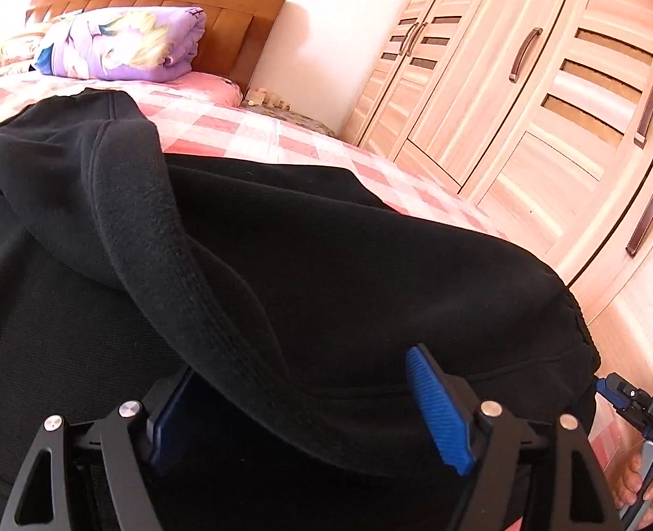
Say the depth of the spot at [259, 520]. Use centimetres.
Around 7.3 cm.

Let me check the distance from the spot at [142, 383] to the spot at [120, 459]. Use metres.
Around 0.054 m.

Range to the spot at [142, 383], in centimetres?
Around 9.2 cm.

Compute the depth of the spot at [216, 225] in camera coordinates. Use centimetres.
Around 14.8 cm.

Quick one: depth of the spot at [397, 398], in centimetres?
Around 12.9 cm.

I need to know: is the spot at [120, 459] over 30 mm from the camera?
Yes.

